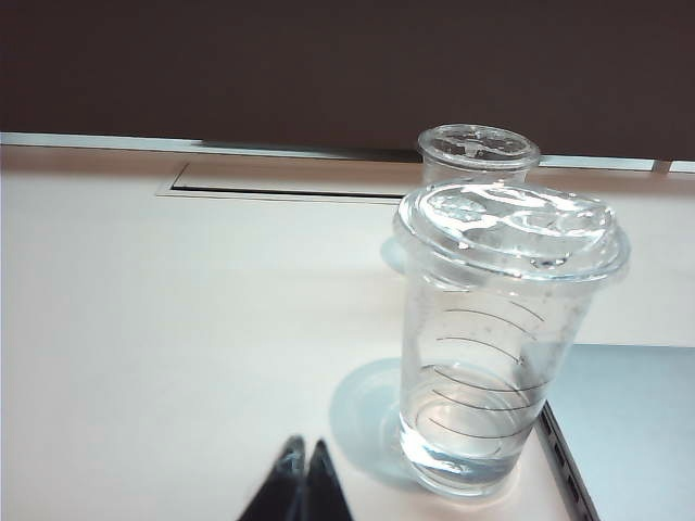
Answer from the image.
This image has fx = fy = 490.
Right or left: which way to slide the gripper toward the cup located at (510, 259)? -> right
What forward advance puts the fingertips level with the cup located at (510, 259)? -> roughly 9.3 cm
